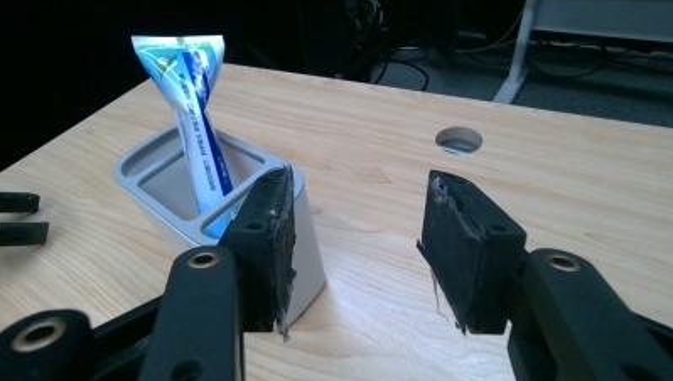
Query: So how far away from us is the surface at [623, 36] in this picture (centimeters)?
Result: 133
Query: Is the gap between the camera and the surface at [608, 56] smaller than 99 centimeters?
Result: no
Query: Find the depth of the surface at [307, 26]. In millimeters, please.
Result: 1475
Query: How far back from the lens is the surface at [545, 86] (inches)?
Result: 63
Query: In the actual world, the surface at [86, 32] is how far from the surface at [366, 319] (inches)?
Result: 39
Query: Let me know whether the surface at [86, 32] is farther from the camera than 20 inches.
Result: yes
